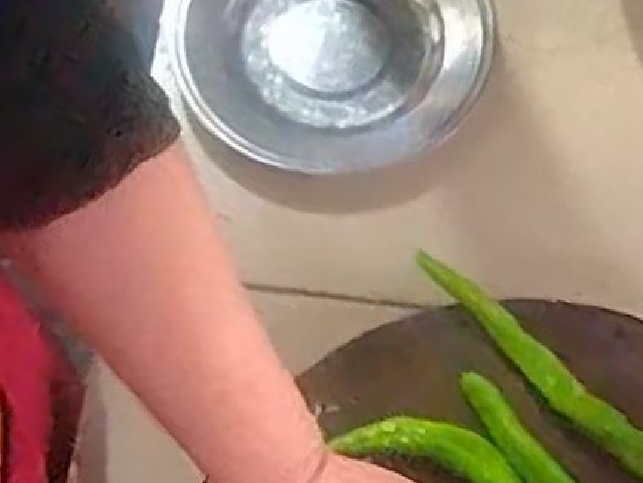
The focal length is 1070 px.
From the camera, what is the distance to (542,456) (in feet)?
1.833

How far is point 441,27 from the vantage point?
2.308 feet

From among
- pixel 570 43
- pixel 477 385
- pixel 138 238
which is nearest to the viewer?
pixel 138 238

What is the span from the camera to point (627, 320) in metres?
0.602

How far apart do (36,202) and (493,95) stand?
37.1 cm

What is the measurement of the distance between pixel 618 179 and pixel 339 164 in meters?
0.185

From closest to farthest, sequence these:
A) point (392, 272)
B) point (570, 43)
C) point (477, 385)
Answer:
point (477, 385) < point (392, 272) < point (570, 43)

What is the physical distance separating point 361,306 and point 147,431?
147 mm

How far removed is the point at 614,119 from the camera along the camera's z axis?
0.706 m

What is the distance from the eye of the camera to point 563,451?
1.880 feet

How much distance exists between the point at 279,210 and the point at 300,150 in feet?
0.141

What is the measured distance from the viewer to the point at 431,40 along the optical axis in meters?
0.705

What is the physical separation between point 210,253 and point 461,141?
0.290 m

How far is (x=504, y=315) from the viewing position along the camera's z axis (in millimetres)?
584

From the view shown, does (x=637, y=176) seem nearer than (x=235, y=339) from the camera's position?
No

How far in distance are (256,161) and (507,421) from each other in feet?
0.736

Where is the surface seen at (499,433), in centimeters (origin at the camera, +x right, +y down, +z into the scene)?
(9.4, 10.2, 56.4)

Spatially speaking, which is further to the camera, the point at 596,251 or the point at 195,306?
the point at 596,251

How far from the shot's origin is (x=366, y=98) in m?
0.697

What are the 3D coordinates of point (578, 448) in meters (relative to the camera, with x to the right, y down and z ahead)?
(0.138, 0.111, 0.572)

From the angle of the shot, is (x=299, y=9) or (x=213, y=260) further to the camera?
(x=299, y=9)

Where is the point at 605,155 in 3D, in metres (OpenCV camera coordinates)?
(0.186, -0.056, 0.704)

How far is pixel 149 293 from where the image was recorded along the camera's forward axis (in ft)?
1.408
